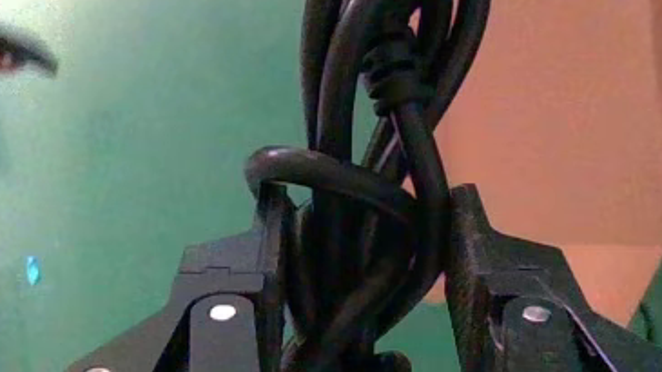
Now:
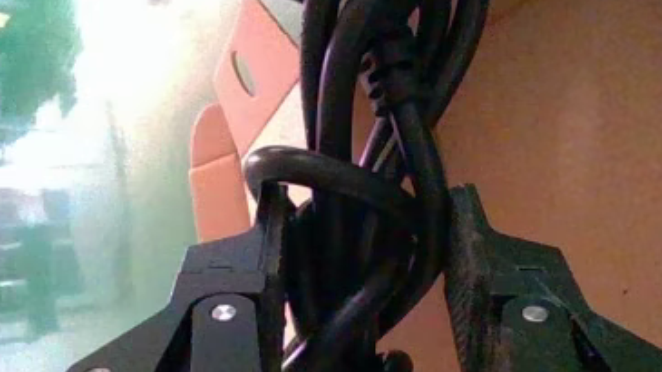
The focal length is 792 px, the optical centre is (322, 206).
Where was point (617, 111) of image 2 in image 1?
out of view
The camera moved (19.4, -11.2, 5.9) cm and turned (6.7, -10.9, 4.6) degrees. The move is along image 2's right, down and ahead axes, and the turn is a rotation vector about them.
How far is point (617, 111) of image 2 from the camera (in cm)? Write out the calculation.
In image 1: out of view, so can't triangulate
Depth by eye ~ 25.9 cm
